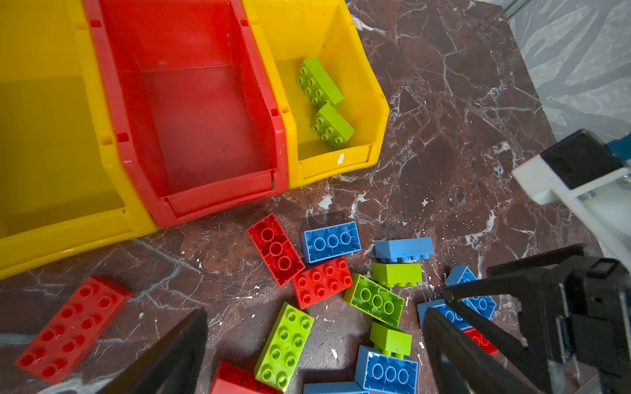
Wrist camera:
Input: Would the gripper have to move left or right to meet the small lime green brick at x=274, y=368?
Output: That's left.
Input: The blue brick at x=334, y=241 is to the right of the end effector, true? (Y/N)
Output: Y
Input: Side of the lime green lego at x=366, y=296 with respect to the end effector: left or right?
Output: It's right for the lime green lego at x=366, y=296.
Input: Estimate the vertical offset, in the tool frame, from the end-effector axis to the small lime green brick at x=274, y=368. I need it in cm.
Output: Go 13.9 centimeters down.
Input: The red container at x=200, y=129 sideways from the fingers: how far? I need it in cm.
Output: Probably 12.4 centimeters left.
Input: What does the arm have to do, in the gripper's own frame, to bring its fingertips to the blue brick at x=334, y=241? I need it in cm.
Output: Move the gripper 2.5 centimeters right, 6.7 centimeters down and 14.1 centimeters forward.
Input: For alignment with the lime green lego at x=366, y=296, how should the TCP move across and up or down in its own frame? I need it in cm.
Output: Go 6.2 centimeters right and 11.8 centimeters down.
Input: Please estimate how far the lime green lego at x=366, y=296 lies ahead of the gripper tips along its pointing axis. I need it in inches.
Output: Around 4.5 inches to go.
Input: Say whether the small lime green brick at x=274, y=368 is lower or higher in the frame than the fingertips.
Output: In the frame, the small lime green brick at x=274, y=368 appears lower than the fingertips.
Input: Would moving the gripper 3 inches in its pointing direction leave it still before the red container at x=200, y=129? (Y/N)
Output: Y
